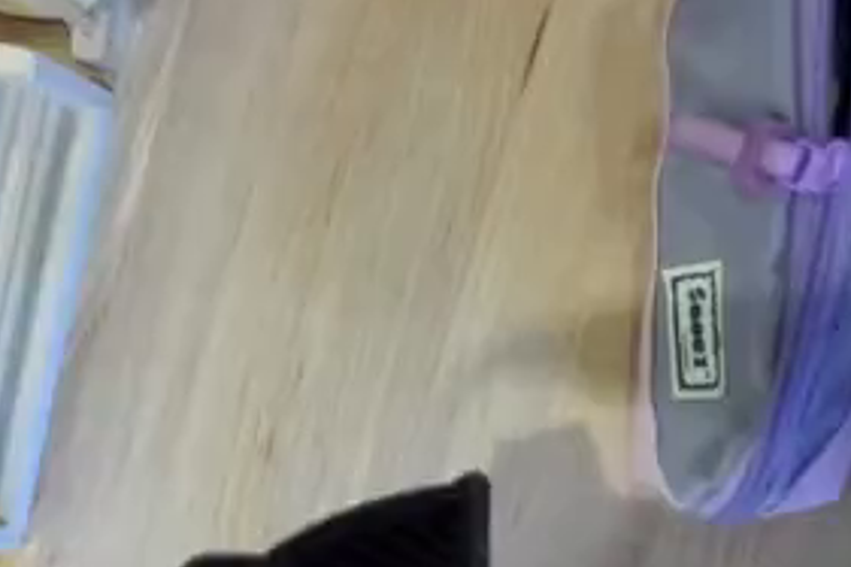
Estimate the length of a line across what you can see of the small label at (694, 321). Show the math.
Physical size ≈ 3.9 cm
Edges: (691, 266), (699, 399)
Size in the image = √((699 - 691)² + (399 - 266)²) = 133 px
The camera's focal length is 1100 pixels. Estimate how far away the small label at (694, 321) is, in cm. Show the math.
Depth = focal length × physical size / size in the image = 1100 × 3.9 / 133 = 32.3 cm
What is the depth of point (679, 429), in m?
0.336
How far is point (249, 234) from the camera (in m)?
0.423
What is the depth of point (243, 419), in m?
0.422
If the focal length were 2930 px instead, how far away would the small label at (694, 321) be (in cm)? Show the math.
Depth = focal length × physical size / size in the image = 2930 × 3.9 / 133 = 85.9 cm
